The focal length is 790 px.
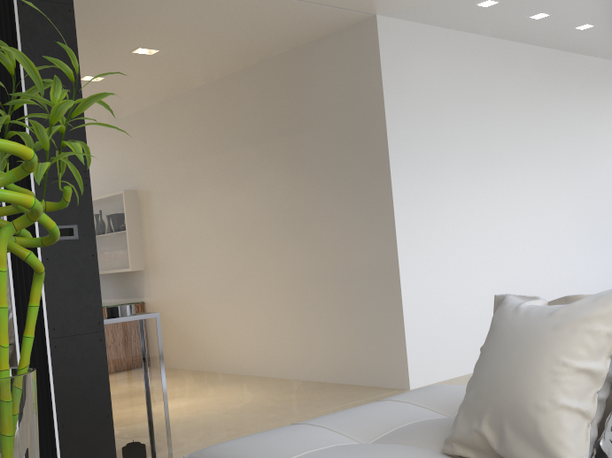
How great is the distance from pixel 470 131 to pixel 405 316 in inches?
71.0

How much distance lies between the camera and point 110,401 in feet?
13.0

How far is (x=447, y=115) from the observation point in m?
6.58

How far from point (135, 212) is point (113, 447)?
17.4 feet

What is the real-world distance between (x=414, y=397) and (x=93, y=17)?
3772 millimetres

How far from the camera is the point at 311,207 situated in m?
6.77

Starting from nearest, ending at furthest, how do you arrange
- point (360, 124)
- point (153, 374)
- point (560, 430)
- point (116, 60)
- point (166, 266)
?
point (560, 430) → point (153, 374) → point (360, 124) → point (116, 60) → point (166, 266)

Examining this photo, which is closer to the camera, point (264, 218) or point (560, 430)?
point (560, 430)

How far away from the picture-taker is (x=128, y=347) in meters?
4.10

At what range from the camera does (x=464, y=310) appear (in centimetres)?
652

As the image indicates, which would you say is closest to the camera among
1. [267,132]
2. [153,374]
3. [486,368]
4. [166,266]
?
[486,368]

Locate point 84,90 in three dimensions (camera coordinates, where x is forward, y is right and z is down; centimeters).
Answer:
(771, -215, -134)

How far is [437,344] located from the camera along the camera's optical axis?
246 inches

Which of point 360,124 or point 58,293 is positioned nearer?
point 58,293

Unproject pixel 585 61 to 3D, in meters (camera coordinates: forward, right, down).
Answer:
(8.13, 2.88, -1.72)

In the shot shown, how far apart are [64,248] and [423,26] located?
3.79m

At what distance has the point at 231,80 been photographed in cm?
755

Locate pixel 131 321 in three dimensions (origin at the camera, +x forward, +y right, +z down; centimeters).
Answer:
(412, -92, 49)

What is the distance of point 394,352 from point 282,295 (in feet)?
4.60

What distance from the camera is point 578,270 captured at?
7735 millimetres

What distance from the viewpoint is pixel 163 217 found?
28.3 feet

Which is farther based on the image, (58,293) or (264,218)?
(264,218)

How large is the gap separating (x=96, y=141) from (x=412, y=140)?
485 cm
